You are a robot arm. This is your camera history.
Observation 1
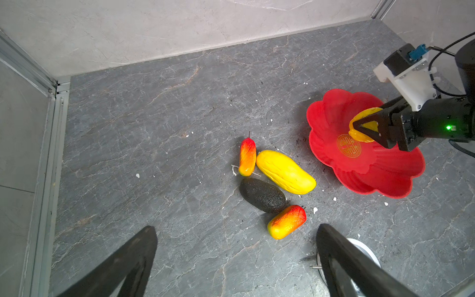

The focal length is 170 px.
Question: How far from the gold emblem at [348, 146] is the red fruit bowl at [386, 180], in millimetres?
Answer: 98 mm

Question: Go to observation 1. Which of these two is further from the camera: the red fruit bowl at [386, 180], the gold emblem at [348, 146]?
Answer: the gold emblem

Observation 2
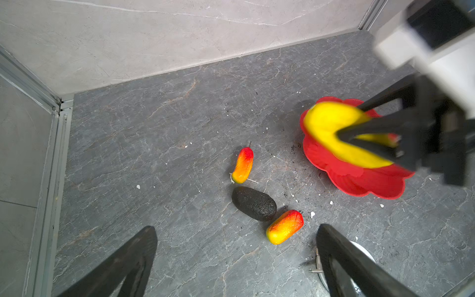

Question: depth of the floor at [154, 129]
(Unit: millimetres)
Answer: 443 mm

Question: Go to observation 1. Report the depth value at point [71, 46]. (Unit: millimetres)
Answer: 427 mm

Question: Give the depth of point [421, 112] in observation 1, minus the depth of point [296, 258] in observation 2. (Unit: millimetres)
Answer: -67 mm

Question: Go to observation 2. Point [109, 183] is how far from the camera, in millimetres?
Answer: 371 mm

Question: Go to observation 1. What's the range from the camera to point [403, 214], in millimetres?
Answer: 352 mm

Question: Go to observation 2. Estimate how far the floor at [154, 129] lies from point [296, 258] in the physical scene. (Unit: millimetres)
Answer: 430 mm

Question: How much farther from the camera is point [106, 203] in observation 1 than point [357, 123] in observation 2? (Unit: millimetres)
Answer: 120 mm

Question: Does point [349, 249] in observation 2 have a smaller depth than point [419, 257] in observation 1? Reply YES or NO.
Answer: YES

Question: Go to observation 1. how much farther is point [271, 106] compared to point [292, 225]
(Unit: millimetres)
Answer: 154 mm

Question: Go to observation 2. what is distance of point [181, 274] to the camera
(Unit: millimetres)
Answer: 299 mm

